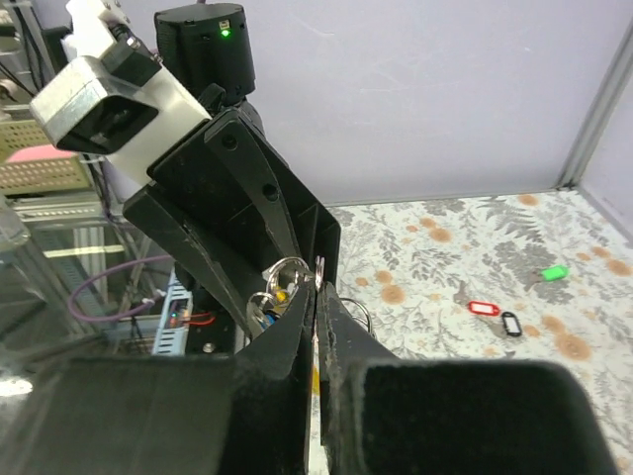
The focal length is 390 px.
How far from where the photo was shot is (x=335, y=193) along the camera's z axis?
0.844 m

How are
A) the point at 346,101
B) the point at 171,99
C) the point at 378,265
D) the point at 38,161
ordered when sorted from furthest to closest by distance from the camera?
the point at 38,161, the point at 346,101, the point at 378,265, the point at 171,99

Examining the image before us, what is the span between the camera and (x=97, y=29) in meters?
0.170

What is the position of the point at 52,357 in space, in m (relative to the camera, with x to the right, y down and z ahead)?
(-0.389, 0.169, 0.557)

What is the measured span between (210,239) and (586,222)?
0.792m

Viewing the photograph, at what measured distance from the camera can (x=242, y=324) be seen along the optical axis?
0.208 m

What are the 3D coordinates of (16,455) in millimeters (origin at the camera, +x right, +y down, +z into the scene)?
(-23, 16, 30)

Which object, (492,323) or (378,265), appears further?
(378,265)

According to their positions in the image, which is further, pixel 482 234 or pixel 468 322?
pixel 482 234

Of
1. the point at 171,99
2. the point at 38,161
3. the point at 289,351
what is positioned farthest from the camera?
the point at 38,161

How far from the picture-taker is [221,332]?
0.564m

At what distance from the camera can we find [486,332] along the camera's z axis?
0.566m

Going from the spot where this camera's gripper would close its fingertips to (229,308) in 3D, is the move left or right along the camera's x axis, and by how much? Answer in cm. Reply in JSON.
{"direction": "left", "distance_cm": 4.9}

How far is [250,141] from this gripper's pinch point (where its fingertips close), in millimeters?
89

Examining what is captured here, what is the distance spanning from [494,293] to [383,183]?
1.136 ft

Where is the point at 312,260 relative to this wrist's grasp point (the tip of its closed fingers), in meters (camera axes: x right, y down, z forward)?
(-0.004, -0.008, 0.075)

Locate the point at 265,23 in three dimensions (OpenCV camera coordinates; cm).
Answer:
(-8.9, -35.8, 62.9)

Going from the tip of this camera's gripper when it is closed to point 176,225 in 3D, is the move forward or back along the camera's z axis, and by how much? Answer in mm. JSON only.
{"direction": "forward", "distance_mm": 61}

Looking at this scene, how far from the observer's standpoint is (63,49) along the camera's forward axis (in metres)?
0.429

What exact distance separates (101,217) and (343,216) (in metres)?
0.499

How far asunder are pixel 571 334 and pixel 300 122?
0.578m

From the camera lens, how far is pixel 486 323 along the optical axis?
22.83 inches

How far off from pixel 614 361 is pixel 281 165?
569 millimetres

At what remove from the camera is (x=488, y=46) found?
2.239 feet

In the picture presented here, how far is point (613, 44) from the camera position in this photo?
69.9cm

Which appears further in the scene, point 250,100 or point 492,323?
point 250,100

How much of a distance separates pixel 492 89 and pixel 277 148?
16.95 inches
